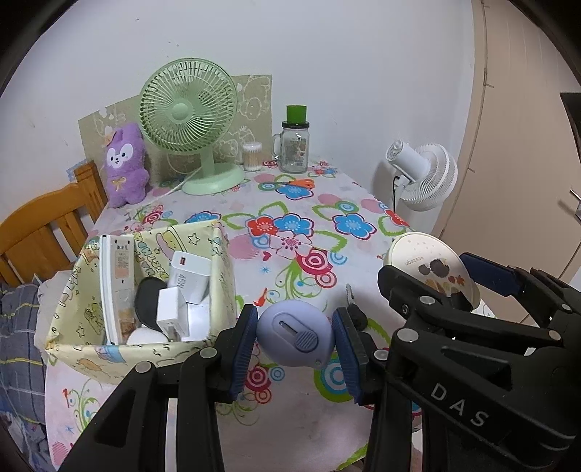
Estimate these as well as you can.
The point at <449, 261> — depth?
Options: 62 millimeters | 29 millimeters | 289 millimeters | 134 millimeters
134 millimeters
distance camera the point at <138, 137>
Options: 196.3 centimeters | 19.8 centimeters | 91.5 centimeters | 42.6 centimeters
42.6 centimeters
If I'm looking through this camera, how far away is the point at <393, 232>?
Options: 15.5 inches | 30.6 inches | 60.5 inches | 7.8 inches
15.5 inches
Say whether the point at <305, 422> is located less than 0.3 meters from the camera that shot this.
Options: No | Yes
Yes
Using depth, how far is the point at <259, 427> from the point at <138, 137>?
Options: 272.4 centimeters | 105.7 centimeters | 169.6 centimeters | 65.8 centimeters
65.8 centimeters
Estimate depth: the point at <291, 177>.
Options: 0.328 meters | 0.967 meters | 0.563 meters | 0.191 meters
0.563 meters
